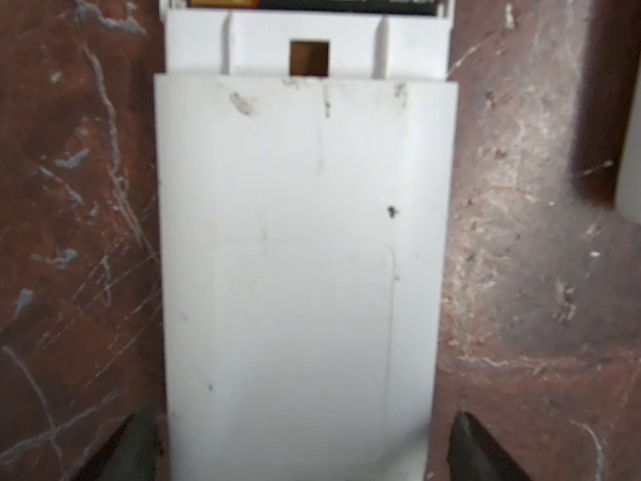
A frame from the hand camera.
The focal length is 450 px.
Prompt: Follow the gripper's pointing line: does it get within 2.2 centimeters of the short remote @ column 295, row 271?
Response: no

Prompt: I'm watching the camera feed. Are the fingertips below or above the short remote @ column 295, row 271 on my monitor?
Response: below

